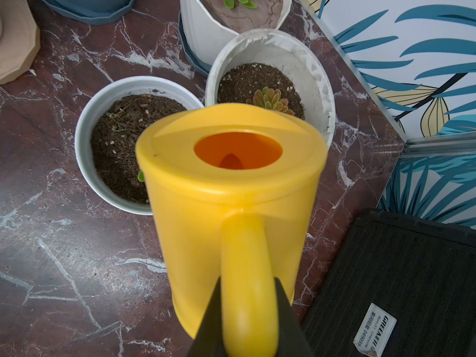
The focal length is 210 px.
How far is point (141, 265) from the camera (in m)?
0.312
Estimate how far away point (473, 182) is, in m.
0.445
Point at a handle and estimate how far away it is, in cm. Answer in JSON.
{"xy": [249, 301], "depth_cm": 5.6}
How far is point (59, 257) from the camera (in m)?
0.274
